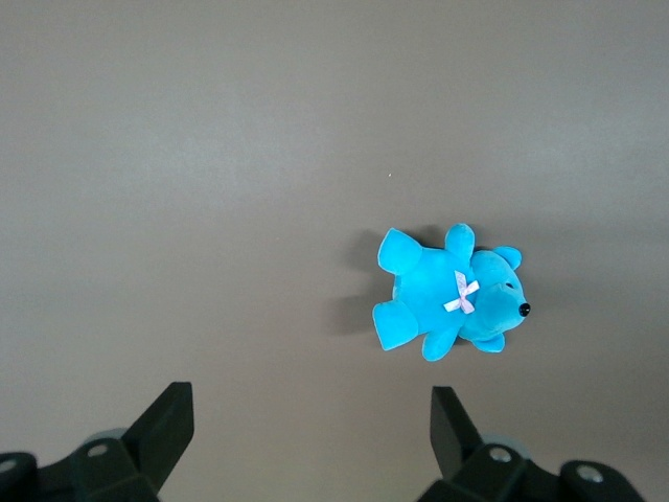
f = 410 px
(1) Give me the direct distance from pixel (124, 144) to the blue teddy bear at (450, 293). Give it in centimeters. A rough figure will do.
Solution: 47 centimeters
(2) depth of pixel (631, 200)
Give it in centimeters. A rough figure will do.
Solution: 52 centimeters
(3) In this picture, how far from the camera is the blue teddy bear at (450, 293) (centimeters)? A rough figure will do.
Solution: 51 centimeters
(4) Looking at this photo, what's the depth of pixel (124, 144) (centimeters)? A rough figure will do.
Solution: 53 centimeters
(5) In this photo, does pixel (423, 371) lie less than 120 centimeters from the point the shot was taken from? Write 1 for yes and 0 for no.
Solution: 1
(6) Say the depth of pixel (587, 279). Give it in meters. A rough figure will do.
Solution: 0.54 meters
